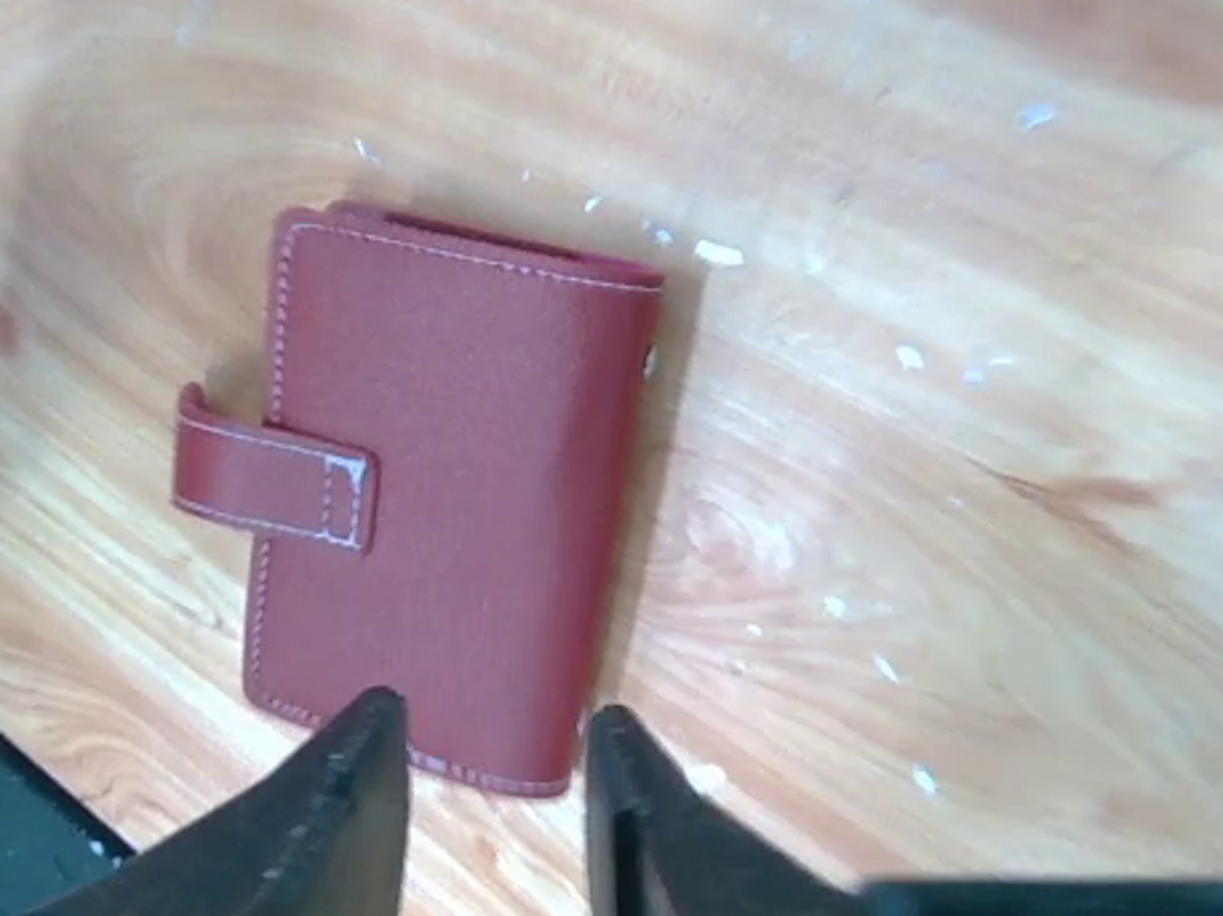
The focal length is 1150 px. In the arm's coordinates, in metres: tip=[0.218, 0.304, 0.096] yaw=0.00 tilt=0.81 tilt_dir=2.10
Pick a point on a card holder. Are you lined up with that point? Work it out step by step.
Card holder: pixel (452, 490)
Going straight down, the gripper lands at: (709, 596)
Error right in the image ≈ -0.042 m
Error up in the image ≈ 0.021 m
Image right, in the arm's axes = (cos(yaw), sin(yaw)) = (cos(0.00), sin(0.00)) = (1.000, 0.000)
Image up, in the arm's axes = (-sin(yaw), cos(yaw)) = (0.000, 1.000)
Move = error right × image right + error up × image up = -0.042 × (1.000, 0.000) + 0.021 × (0.000, 1.000) = (-0.042, 0.021) m
Goal = tip + move = (0.218, 0.304) + (-0.042, 0.021) = (0.176, 0.325) m
Distance to move = √((-0.042)² + 0.021²) = 0.047 m
Lined up (within 0.02 m)? 0.047 ≥ 0.02, so no
